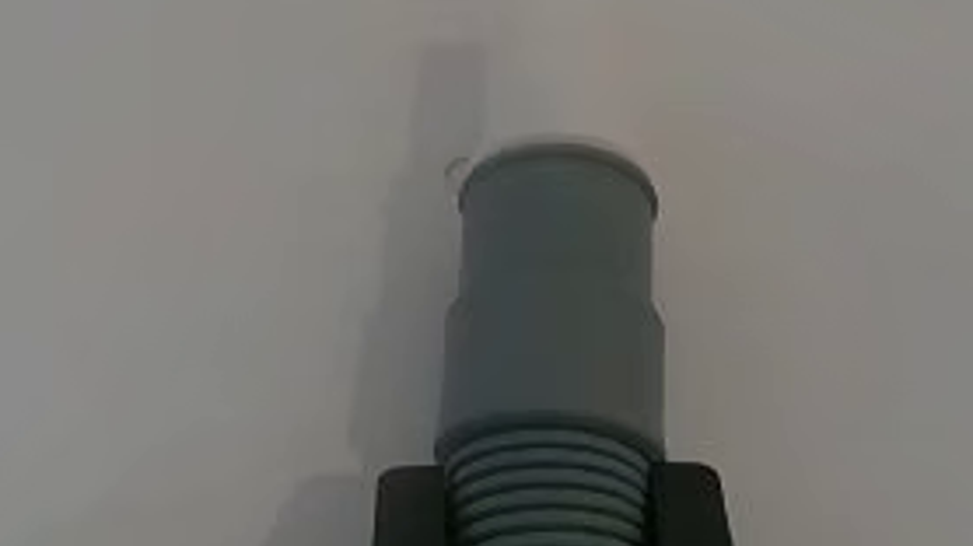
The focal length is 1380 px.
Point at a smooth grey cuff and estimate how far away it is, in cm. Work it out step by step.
Location: (561, 264)
Endpoints: (456, 299), (652, 299)
Apparent size = 652 - 456 = 196 px
True size: about 2.3 cm
Depth = focal length * true size / apparent size = 1380 * 2.3 / 196 = 16.2 cm
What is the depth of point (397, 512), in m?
0.152
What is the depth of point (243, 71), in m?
0.195
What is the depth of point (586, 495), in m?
0.151
